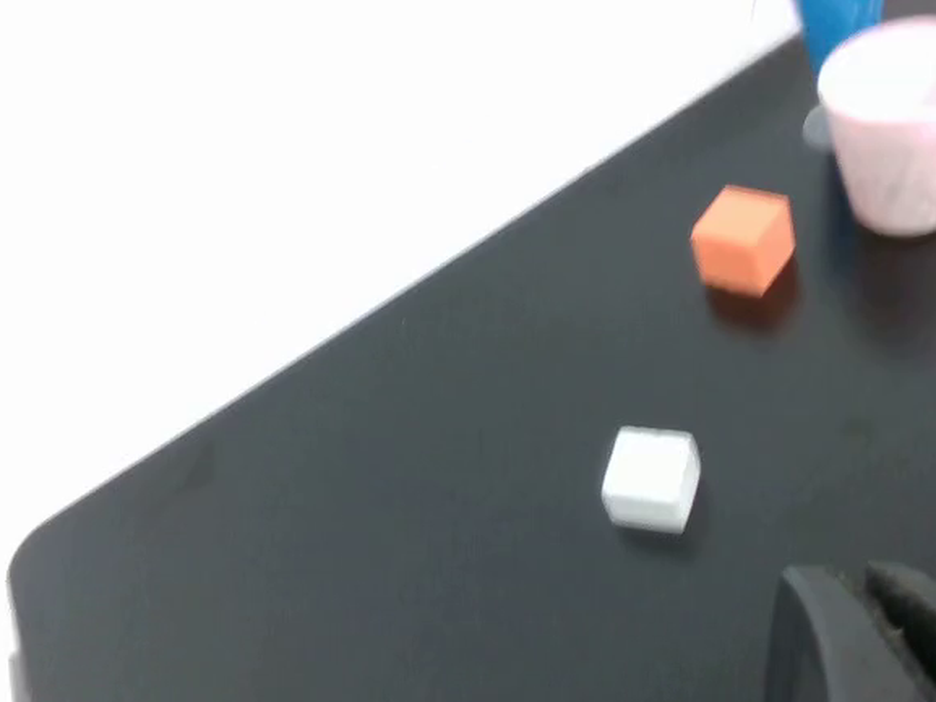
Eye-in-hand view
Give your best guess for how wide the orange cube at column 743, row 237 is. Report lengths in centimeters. 5.7 cm.
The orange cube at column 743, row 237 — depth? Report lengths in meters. 0.510 m.
